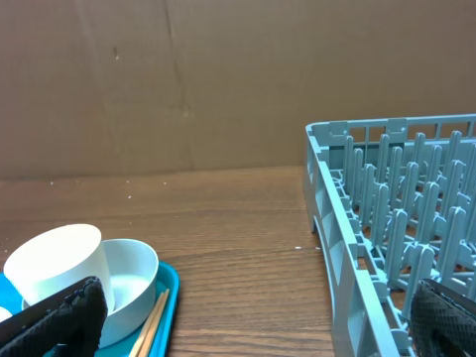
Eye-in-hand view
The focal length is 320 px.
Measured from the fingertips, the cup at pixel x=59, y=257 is 244 mm away.
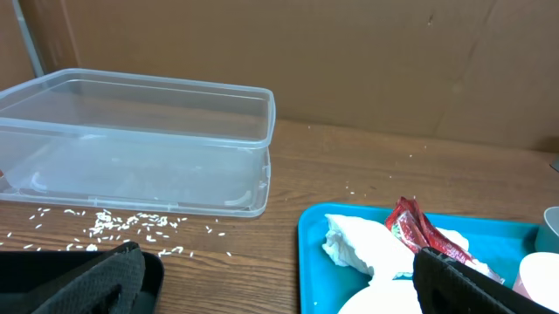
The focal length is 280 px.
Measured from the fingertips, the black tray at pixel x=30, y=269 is 260 mm away.
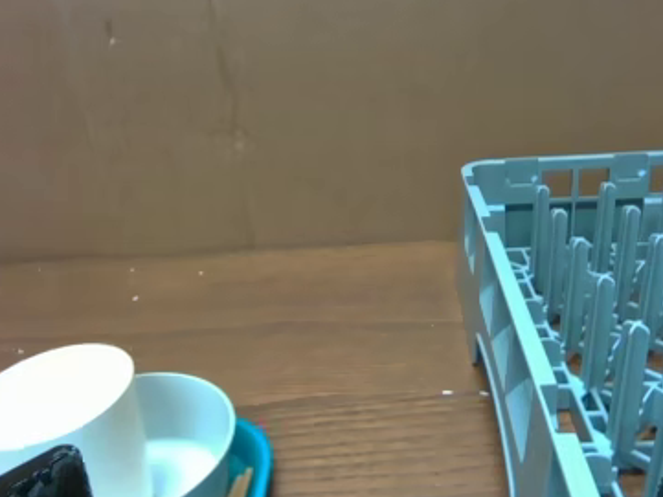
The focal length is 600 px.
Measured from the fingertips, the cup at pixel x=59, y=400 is 231 mm away.
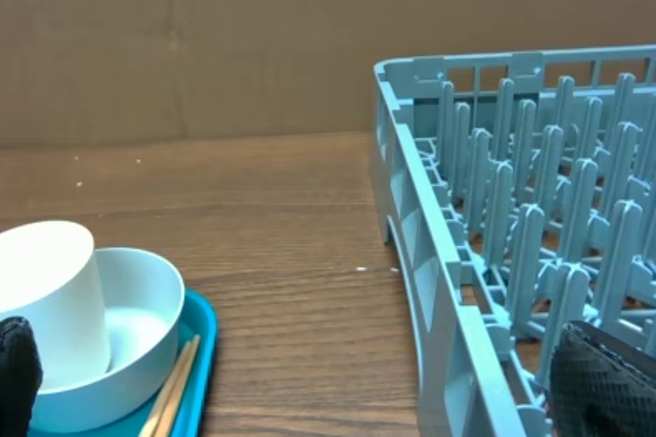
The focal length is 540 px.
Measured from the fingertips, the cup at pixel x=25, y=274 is 228 mm away.
